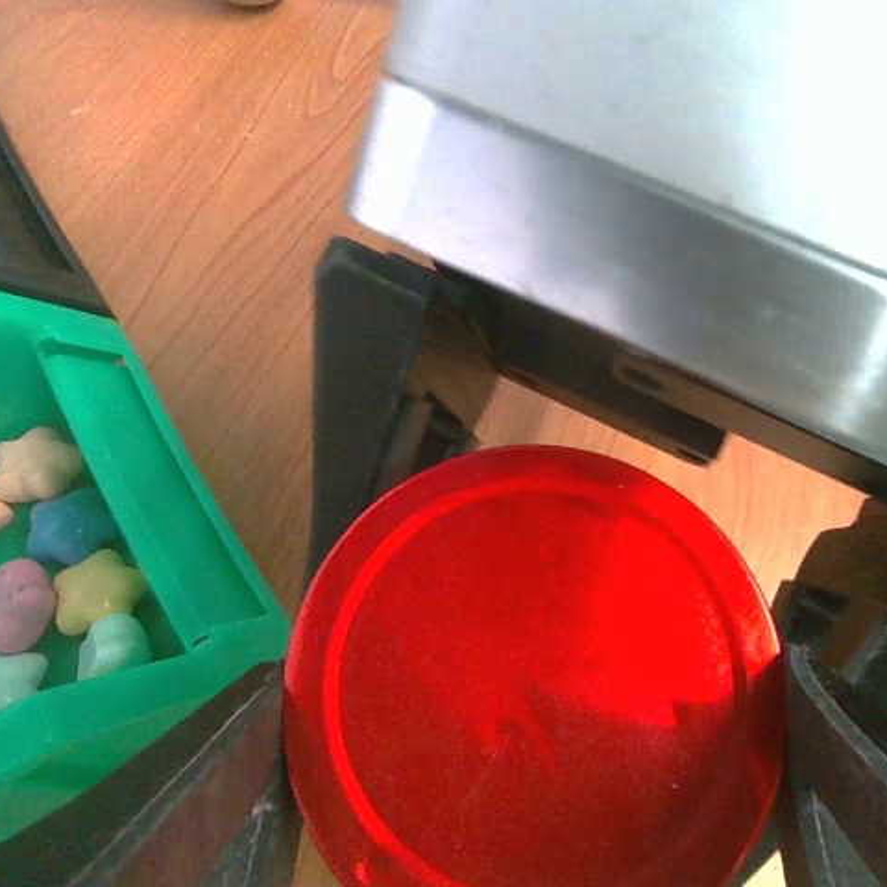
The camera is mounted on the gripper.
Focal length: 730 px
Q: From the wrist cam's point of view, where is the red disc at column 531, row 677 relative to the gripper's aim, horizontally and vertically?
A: 1 millimetre left, 11 millimetres up.
